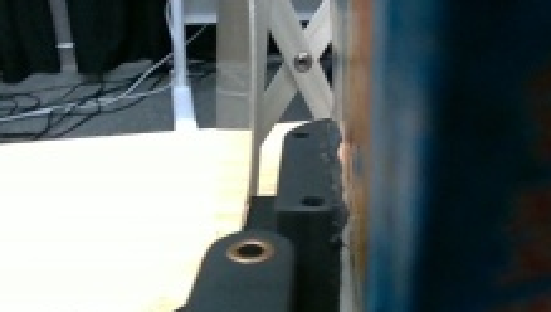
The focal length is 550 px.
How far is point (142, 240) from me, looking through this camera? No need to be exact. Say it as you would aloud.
one foot
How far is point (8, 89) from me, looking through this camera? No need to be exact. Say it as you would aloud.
six feet
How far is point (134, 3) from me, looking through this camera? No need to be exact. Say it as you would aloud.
six feet
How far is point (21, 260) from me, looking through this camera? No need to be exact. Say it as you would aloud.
one foot
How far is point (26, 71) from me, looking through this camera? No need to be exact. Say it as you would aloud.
six feet
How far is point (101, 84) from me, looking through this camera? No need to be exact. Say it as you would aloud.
six feet
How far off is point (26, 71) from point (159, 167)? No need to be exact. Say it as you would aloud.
five feet
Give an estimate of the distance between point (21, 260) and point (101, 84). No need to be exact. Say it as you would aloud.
five feet
